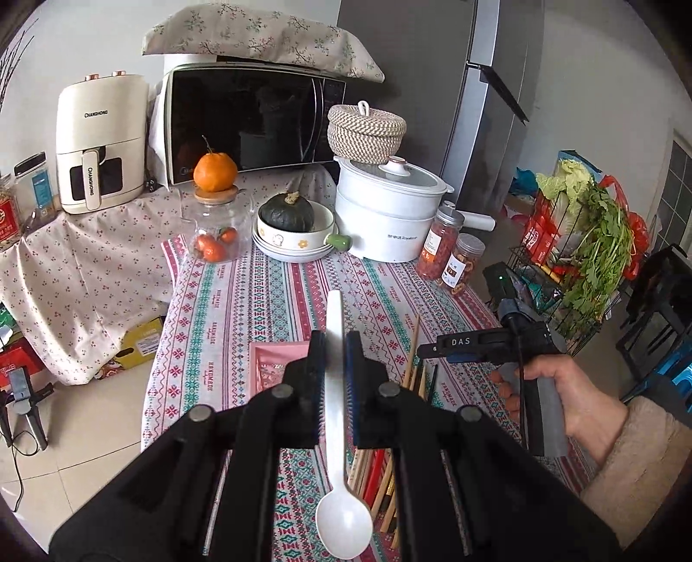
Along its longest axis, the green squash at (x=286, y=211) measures 0.104m.
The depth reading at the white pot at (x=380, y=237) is 0.502m.
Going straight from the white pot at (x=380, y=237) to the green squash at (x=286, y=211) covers 0.182m.
